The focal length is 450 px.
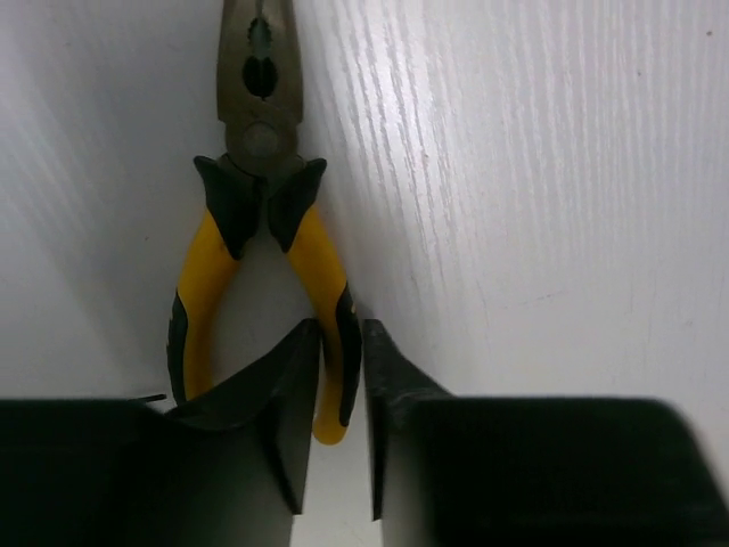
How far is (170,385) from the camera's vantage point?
0.15 meters

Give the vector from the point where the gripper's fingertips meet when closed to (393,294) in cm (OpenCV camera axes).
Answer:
(1.8, -1.1, 0.1)

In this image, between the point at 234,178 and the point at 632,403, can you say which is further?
the point at 234,178

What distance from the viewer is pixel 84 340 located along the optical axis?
0.14 metres

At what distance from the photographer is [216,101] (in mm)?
112

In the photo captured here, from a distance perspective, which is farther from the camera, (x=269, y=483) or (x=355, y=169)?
(x=355, y=169)

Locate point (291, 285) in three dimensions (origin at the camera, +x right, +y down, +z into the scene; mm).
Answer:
(-21, 2, 143)

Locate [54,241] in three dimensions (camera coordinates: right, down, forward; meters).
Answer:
(-0.087, -0.011, 0.128)

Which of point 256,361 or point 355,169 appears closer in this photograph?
point 256,361

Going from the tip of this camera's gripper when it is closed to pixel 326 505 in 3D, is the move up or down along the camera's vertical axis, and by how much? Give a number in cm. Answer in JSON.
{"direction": "down", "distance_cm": 7.8}

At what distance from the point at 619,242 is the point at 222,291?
0.13m

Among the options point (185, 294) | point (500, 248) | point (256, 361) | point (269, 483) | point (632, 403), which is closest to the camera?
point (632, 403)

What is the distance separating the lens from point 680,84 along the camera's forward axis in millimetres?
135

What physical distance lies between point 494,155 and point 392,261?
45mm

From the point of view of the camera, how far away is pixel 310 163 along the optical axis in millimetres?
124

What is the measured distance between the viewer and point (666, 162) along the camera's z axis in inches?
5.69

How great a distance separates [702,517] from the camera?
29 mm

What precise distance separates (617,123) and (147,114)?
138 mm

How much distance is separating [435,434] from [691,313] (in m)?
0.19

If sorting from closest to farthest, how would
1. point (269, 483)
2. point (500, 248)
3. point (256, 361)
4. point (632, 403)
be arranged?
point (632, 403) < point (269, 483) < point (256, 361) < point (500, 248)

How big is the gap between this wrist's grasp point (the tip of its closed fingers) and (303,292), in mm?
17

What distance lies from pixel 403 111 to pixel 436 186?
2.5 cm

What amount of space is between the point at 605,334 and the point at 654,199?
5.2cm

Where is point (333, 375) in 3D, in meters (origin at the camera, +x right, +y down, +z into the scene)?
(-0.007, 0.031, 0.144)

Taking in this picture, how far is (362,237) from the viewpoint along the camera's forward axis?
0.460 ft

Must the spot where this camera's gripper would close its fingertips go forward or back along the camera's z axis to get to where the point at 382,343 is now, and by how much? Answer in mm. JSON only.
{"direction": "back", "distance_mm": 33}

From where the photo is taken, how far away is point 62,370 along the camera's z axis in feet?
0.47
